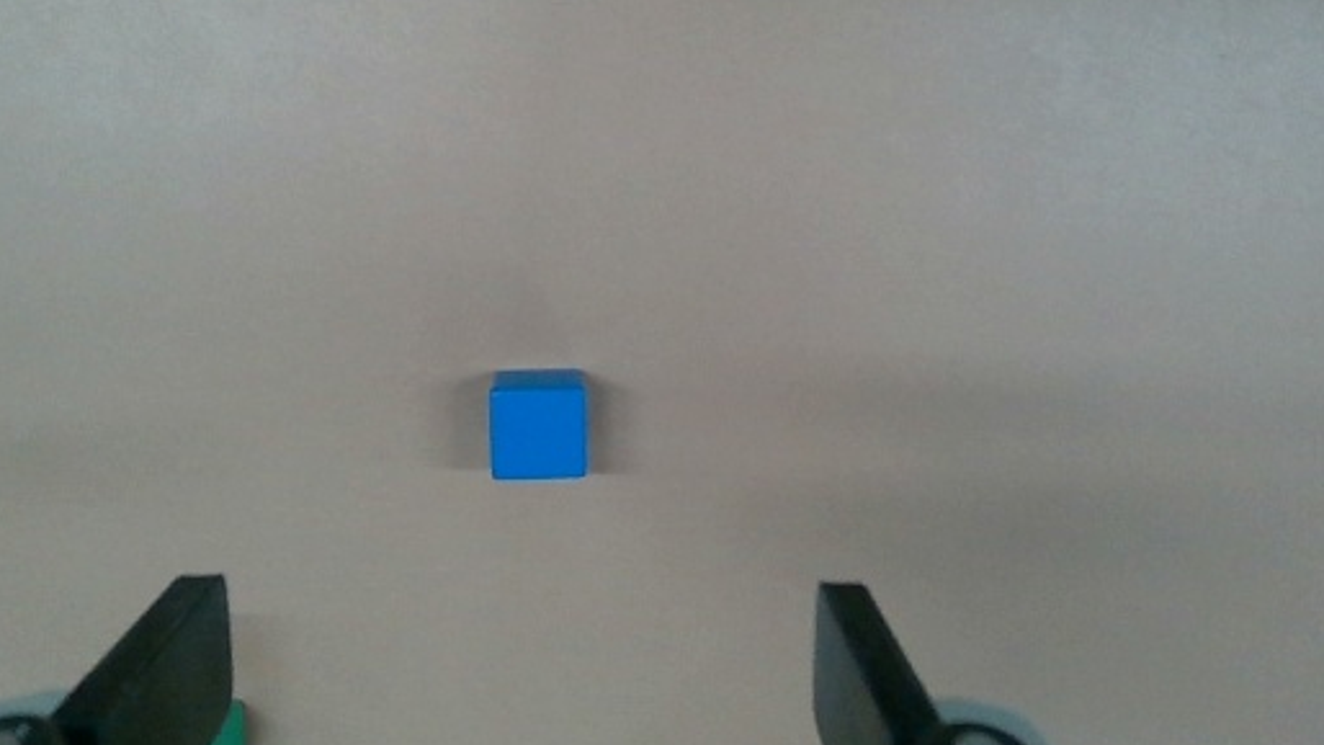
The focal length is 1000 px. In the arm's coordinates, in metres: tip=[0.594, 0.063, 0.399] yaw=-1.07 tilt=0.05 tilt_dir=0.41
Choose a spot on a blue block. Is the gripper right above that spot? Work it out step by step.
Blue block: at (537, 406)
Going straight down, the gripper lands at: (570, 304)
Offset right in the image: about -0.018 m
Offset up in the image: about -0.047 m
Image right, in the arm's axes = (cos(yaw), sin(yaw)) = (cos(-1.07), sin(-1.07)) = (0.480, -0.877)
Image up, in the arm's axes = (-sin(yaw), cos(yaw)) = (0.877, 0.480)
Move = offset right * image right + offset up * image up = -0.018 * (0.480, -0.877) + (-0.047) * (0.877, 0.480) = (-0.050, -0.007) m
New position = tip + move = (0.594, 0.063) + (-0.050, -0.007) = (0.544, 0.056) m
Length of the move = sqrt((-0.050)^2 + (-0.007)^2) = 0.050 m
Lined up (within 0.02 m)? 0.050 >= 0.02, so no
